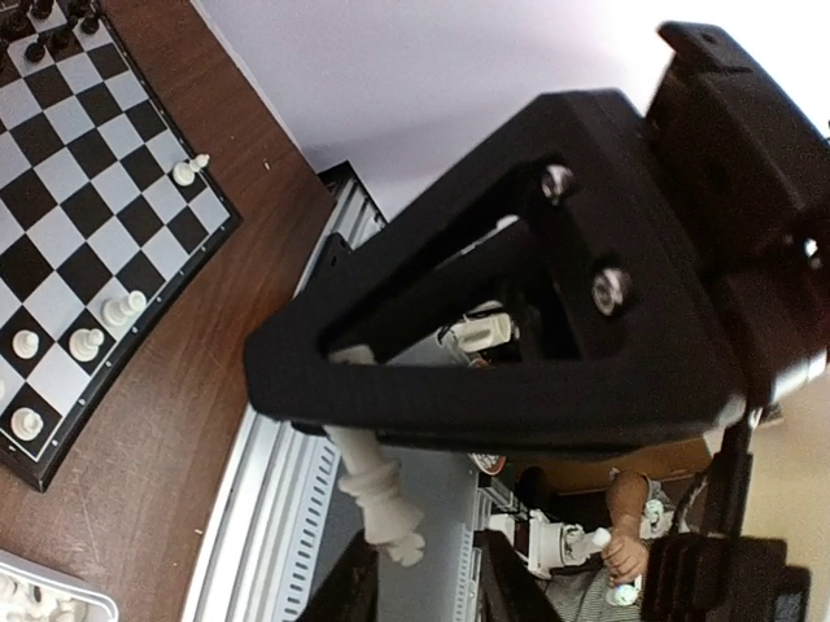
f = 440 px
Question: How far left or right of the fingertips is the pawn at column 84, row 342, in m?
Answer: left by 0.210 meters

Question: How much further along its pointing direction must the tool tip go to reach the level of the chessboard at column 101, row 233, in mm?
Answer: 173 millimeters

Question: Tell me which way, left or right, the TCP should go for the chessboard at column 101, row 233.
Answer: left

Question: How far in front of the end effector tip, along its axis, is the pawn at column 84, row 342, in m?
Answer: 0.121 meters

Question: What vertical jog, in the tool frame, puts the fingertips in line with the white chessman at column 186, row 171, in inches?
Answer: up by 2.9 inches

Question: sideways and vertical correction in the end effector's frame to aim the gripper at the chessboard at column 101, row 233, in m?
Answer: left by 0.222 meters, up by 0.045 meters

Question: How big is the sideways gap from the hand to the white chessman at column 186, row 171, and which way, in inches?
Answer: left by 7.8 inches

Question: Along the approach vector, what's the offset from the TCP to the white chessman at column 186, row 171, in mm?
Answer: 260 millimeters

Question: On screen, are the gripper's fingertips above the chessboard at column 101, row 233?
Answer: no

